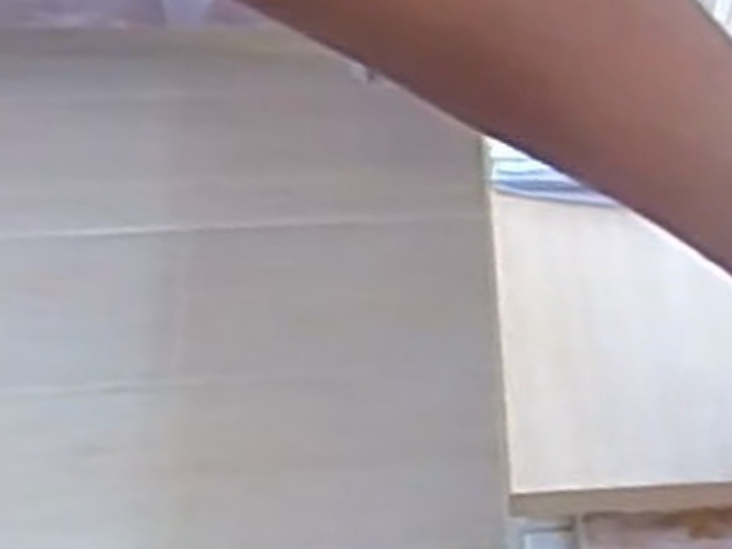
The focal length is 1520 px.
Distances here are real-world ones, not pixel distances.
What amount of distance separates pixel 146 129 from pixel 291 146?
6.60 inches

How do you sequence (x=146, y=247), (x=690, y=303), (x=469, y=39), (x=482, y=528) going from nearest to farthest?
(x=469, y=39)
(x=690, y=303)
(x=482, y=528)
(x=146, y=247)

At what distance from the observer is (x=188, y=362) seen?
160.2 cm

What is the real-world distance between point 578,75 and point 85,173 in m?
1.426

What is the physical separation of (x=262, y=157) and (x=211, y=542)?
46.5 centimetres

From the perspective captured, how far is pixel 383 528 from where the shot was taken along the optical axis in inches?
57.99

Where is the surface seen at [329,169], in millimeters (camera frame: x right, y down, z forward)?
(-40, -119, 1726)

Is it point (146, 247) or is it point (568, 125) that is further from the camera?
point (146, 247)

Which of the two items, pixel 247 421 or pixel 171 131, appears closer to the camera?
pixel 247 421

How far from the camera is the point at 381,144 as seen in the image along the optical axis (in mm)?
1732

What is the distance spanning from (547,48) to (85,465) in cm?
122.5

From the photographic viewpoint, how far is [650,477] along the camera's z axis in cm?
56.3

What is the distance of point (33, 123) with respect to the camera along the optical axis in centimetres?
179.7

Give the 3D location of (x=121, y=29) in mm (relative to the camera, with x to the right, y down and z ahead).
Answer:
(-273, -275, 1736)

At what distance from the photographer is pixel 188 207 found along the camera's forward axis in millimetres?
1709

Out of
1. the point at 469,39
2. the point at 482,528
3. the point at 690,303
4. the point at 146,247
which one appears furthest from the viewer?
the point at 146,247

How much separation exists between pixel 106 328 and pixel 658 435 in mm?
1121

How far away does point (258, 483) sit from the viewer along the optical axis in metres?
1.511

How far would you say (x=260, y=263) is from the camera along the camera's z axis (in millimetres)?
1667

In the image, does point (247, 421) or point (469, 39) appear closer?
point (469, 39)

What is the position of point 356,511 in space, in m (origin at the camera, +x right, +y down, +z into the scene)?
(-0.008, 0.228, 1.486)

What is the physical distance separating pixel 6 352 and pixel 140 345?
0.439 feet

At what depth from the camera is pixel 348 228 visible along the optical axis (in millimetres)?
1684
